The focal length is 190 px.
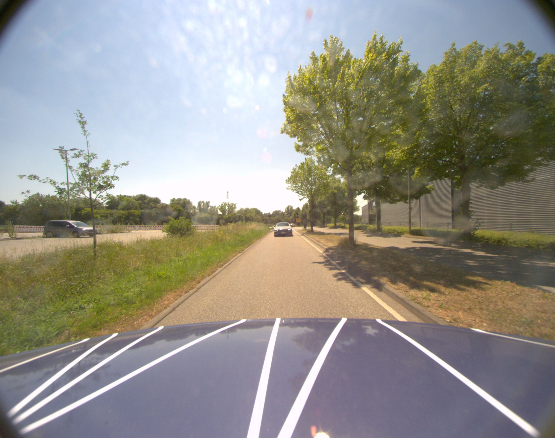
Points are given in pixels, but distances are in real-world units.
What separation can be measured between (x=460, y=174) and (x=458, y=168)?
5.06 feet

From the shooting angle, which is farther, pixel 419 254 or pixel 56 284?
pixel 419 254

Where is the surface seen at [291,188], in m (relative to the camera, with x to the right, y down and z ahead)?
(1.54, -3.99, 23.56)

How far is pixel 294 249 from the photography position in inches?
403

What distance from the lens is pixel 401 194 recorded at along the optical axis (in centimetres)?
1779

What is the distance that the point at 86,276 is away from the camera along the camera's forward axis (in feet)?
15.3

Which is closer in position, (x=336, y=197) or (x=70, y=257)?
(x=70, y=257)

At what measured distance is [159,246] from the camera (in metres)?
7.77

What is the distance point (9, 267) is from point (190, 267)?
13.9ft

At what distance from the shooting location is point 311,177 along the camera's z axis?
70.1ft

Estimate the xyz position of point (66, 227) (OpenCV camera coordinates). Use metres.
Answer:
(-21.55, 0.69, 19.84)

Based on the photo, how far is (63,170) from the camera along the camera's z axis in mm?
5768

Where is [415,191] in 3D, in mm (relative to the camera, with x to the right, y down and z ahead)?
(12134, -2596, 17259)

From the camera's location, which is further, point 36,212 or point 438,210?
point 36,212

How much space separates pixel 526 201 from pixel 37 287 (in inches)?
1150

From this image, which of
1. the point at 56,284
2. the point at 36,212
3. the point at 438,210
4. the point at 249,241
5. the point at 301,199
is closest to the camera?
the point at 56,284

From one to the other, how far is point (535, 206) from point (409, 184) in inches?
477

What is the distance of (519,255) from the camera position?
6938mm

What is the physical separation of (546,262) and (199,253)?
40.3 feet

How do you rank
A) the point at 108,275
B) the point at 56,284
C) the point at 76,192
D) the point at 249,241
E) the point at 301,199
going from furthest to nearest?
the point at 301,199 → the point at 249,241 → the point at 76,192 → the point at 108,275 → the point at 56,284

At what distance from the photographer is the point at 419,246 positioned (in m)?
9.54

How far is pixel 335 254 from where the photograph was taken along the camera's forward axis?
792 centimetres

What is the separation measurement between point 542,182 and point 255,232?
84.1 feet
